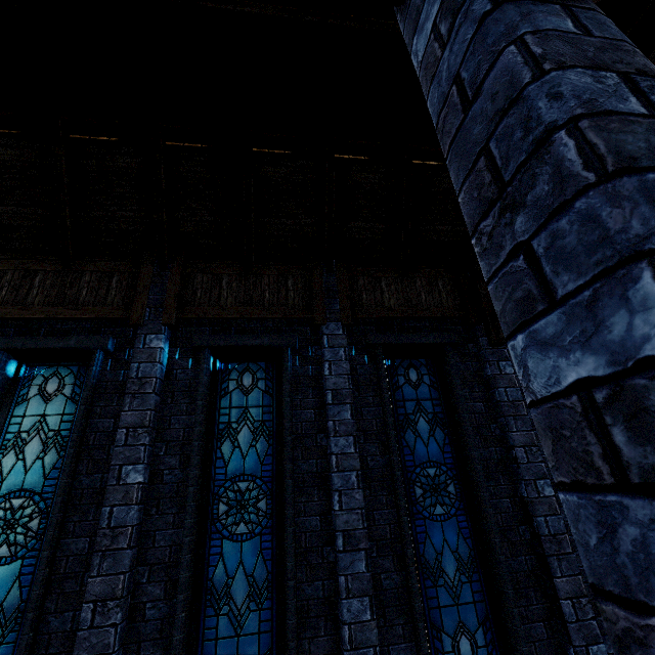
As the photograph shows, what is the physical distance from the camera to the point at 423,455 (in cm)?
550

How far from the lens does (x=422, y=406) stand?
587 centimetres

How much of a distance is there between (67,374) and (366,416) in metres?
4.93

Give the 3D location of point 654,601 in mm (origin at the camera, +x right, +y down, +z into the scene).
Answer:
(600, 502, 601)

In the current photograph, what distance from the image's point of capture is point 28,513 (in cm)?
446

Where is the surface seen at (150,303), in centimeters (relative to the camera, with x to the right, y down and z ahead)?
(-296, -40, 550)

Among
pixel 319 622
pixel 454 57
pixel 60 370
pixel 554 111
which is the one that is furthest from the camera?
pixel 60 370

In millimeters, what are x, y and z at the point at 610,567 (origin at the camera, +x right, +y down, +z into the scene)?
(587, 498, 680)

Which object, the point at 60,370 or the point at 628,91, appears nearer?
the point at 628,91

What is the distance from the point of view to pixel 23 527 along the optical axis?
439 cm

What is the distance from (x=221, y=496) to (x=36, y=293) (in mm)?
4451

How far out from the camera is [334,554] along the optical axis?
14.9ft

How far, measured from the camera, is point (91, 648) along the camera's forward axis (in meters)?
3.62

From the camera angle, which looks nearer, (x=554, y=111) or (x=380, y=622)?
(x=554, y=111)

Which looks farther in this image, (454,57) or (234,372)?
(234,372)

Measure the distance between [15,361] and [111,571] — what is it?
142 inches

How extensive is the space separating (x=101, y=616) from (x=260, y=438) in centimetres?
263

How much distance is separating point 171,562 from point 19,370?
12.6 feet

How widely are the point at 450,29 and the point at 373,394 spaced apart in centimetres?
490

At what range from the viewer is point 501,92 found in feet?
3.29

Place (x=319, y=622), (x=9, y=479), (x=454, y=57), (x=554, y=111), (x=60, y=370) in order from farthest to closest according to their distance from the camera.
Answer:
(x=60, y=370) > (x=9, y=479) > (x=319, y=622) > (x=454, y=57) > (x=554, y=111)

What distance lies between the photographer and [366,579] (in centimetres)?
422

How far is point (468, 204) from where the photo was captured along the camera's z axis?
1185mm
